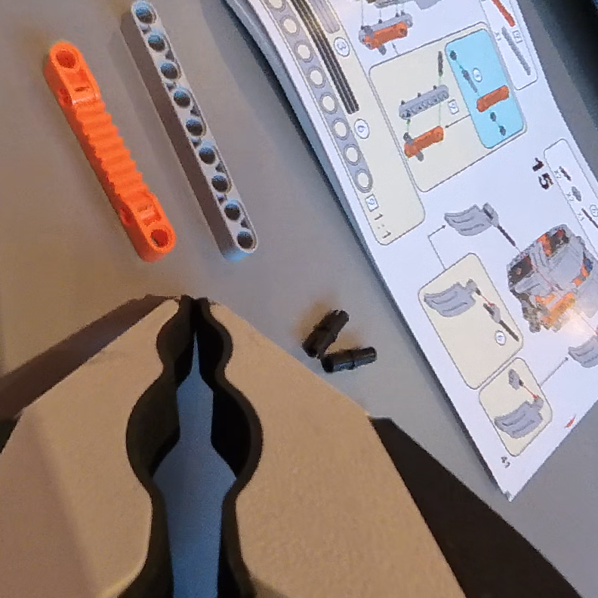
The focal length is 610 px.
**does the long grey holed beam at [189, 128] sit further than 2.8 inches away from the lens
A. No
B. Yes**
B

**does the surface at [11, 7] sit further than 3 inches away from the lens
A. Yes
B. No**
A

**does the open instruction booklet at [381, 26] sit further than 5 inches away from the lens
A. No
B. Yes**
B

